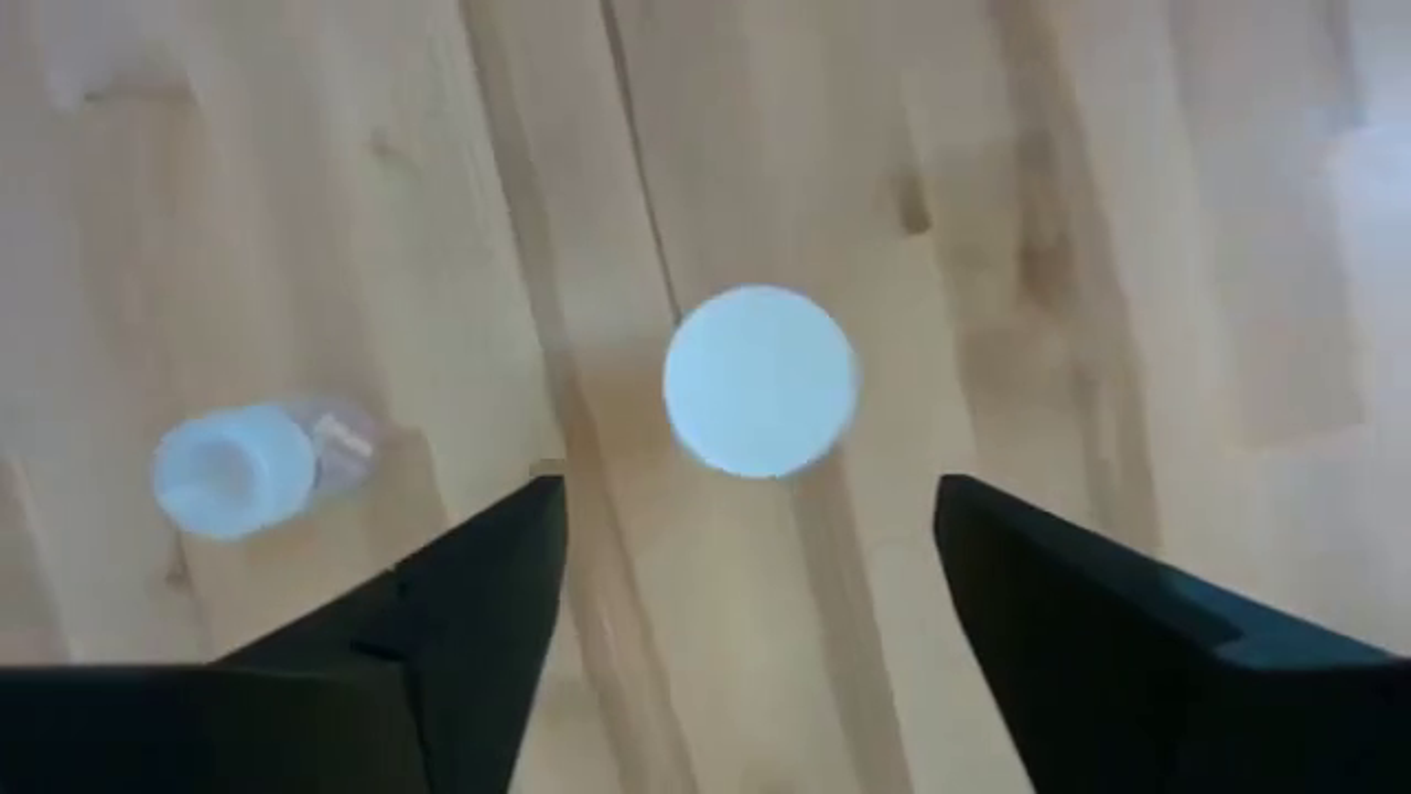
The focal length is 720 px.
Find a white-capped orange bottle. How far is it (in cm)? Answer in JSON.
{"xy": [757, 378], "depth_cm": 16.8}
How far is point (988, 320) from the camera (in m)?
0.235
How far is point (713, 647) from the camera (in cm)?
24.1
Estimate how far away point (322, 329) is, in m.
0.231
